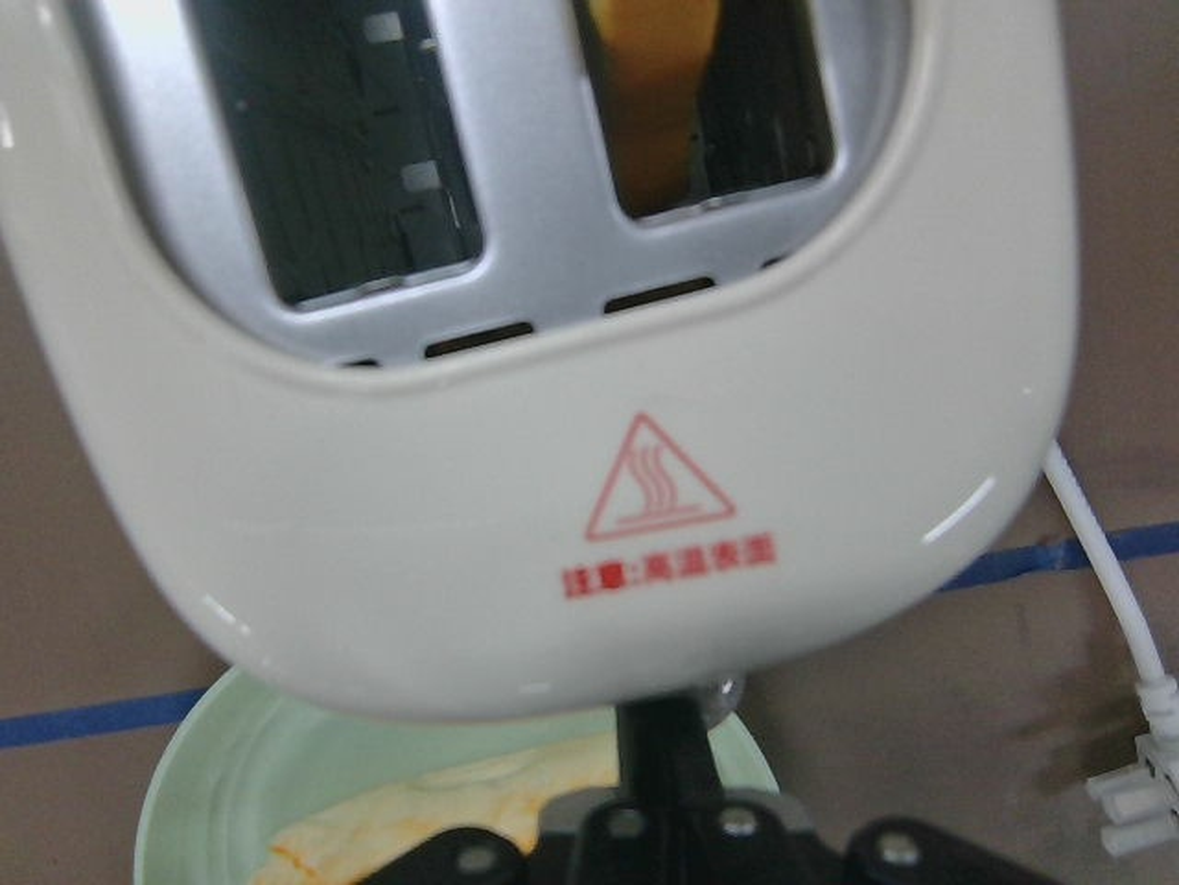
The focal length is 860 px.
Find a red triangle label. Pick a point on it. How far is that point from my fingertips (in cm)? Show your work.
Where the fingertips would meet: pixel (657, 753), depth ~ 16.0 cm
Red triangle label: pixel (656, 489), depth ~ 10.0 cm
Ahead = object depth - fingertip depth = 10.0 - 16.0 = -6.0 cm
Right of the fingertips ~ -0.5 cm
Down from the fingertips ~ -5.3 cm
Total distance = sqrt(ahead**2 + right**2 + down**2) = sqrt((-6.0)**2 + (-0.5)**2 + (-5.3)**2) = 8.0 cm
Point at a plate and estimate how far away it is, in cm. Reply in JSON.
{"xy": [255, 760], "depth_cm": 26.2}
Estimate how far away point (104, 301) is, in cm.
9.6
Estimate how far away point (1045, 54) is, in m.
0.094
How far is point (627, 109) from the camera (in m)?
0.101
